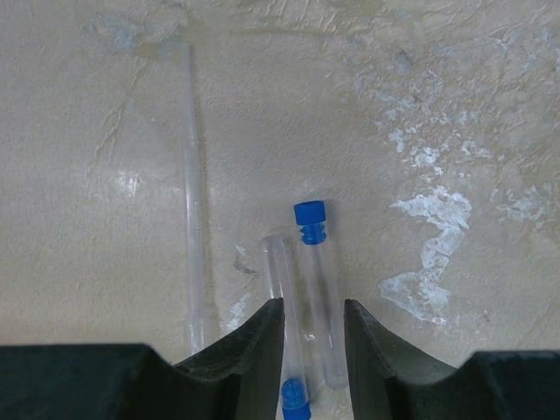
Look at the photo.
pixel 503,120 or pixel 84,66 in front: Pixel 503,120
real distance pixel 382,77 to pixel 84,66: 5.1 inches
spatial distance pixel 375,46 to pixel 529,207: 3.7 inches
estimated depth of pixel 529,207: 5.9 inches
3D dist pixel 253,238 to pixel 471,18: 5.1 inches
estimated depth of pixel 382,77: 6.1 inches
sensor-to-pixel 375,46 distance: 6.1 inches
